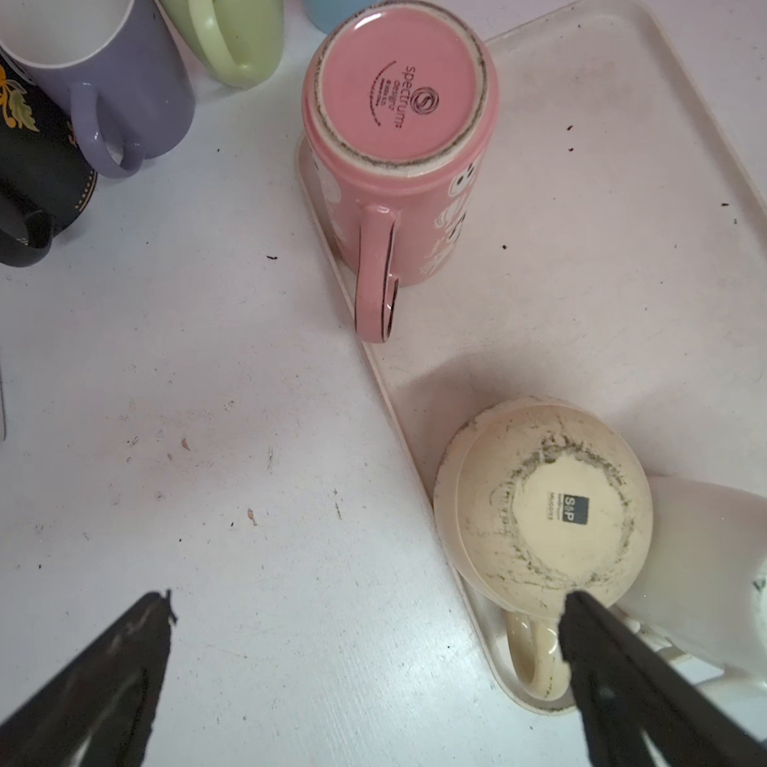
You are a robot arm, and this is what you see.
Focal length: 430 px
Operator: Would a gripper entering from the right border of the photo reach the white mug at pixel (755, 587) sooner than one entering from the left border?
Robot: yes
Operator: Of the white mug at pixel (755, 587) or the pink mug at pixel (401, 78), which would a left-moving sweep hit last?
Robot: the pink mug
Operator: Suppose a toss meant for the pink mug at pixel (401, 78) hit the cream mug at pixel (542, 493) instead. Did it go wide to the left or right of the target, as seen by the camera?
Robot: right
